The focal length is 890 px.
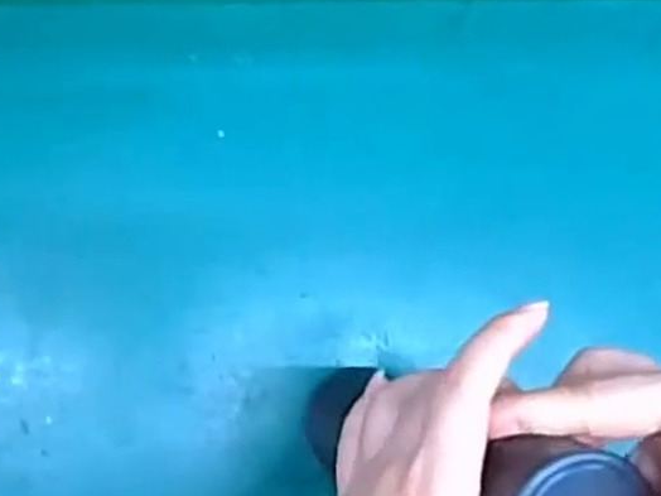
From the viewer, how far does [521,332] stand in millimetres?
317

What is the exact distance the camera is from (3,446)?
1.352 ft

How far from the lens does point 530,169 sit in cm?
51.6

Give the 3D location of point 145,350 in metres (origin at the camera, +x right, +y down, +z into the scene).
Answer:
(-0.093, 0.052, 0.444)

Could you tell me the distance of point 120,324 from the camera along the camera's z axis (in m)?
0.446

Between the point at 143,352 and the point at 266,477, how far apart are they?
86mm

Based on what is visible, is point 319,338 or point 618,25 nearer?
point 319,338

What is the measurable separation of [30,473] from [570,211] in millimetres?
312

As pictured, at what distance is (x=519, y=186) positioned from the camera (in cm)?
51.2

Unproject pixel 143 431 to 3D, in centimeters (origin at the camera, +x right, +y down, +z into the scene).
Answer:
(-9.2, 9.1, 43.3)

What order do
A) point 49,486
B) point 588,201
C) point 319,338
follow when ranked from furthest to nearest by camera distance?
point 588,201 → point 319,338 → point 49,486

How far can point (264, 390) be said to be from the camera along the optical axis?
1.473ft

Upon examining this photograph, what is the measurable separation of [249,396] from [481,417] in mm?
165

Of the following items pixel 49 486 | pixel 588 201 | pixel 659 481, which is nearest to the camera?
pixel 659 481

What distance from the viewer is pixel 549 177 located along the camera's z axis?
0.517 meters

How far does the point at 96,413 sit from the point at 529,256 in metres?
0.239

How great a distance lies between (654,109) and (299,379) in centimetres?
24.3

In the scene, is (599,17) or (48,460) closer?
(48,460)

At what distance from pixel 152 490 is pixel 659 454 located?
22.1cm

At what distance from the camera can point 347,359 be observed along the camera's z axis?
46.2 centimetres

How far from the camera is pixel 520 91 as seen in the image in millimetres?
522

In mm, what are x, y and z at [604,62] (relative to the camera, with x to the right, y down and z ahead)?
(142, -100, 529)
